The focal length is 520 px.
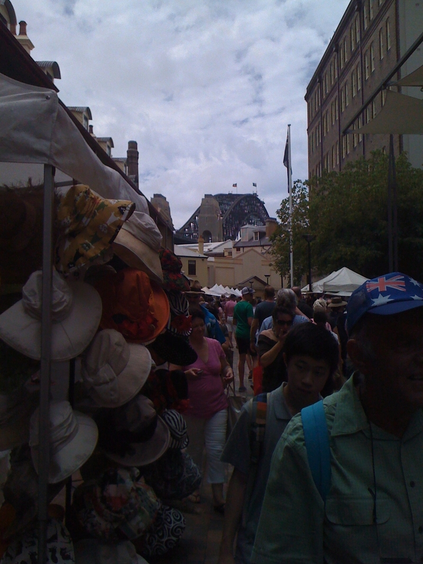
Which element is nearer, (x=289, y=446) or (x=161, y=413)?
(x=289, y=446)

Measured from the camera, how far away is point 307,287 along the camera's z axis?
77.6 feet

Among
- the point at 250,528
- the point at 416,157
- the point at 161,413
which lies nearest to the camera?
the point at 250,528

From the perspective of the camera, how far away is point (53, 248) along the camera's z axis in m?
2.60

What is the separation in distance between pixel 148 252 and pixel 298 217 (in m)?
27.7

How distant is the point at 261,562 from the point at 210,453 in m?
3.34

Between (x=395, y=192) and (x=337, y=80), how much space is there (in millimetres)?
43696

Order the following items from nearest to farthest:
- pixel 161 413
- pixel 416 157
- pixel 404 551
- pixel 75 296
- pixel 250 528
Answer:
pixel 404 551, pixel 250 528, pixel 75 296, pixel 161 413, pixel 416 157

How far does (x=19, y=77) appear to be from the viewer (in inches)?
227

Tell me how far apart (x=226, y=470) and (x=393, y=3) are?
35.8 m

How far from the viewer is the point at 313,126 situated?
5534cm

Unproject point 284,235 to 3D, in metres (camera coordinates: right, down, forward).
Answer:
(4.41, -2.80, 31.14)

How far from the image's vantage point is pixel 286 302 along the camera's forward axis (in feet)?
15.0

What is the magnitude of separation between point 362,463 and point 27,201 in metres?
2.08

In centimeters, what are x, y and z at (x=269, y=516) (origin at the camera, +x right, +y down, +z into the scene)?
(17, 68, 151)

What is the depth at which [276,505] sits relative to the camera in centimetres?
149

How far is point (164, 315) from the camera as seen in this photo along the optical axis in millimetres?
3469

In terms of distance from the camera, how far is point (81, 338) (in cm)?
261

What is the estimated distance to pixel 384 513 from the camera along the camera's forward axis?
1381mm

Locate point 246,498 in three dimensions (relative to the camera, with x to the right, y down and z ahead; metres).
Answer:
(0.16, 0.99, 2.37)

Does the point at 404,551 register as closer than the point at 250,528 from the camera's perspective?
Yes

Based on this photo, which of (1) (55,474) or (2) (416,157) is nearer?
(1) (55,474)

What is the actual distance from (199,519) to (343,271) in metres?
12.9
